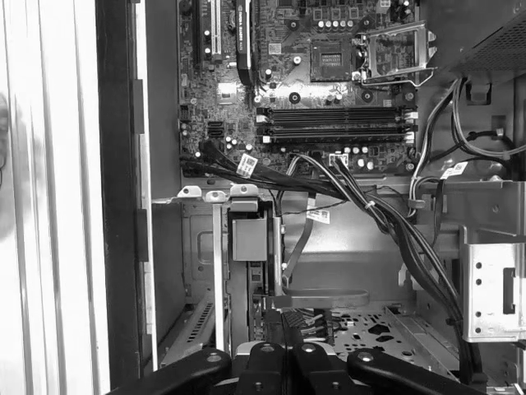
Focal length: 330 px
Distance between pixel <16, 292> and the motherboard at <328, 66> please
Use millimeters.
429 mm.
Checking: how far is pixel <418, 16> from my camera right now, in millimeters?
329 mm.
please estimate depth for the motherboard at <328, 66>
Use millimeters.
333 mm.
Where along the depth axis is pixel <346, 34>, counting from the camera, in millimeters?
332 mm.
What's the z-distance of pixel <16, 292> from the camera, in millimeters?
372 mm.
